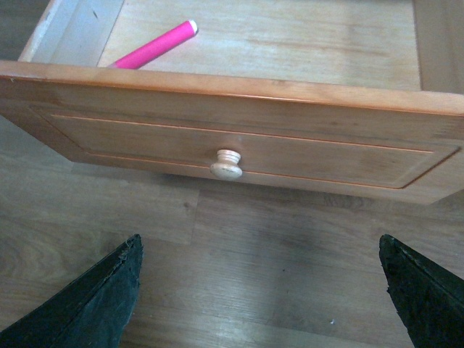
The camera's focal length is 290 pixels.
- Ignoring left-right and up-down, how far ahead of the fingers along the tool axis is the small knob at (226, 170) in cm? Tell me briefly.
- Roughly 11.2 centimeters ahead of the tips.
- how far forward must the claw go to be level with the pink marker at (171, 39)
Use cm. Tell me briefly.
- Looks like 26.2 centimeters.
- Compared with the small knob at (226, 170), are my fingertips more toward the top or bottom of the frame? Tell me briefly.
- The fingertips are closer to the bottom edge than the small knob at (226, 170).
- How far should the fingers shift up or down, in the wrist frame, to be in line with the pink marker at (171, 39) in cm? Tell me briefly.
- About 4.4 centimeters up.
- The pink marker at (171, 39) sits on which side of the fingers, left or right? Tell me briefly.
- Left for the pink marker at (171, 39).
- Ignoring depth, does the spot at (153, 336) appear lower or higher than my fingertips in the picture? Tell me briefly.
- The spot at (153, 336) is lower in the picture.
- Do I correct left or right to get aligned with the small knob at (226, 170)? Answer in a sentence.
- It's left for the small knob at (226, 170).
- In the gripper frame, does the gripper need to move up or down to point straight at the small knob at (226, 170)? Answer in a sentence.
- It's down in the gripper's frame.
